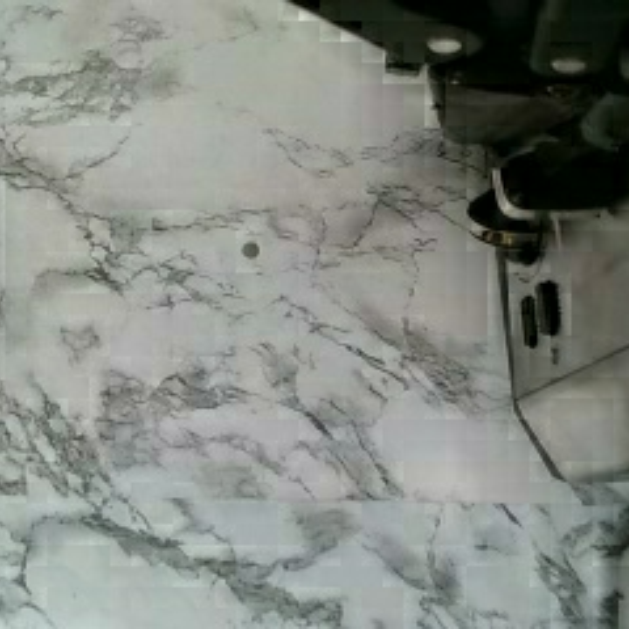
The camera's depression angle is 74°.
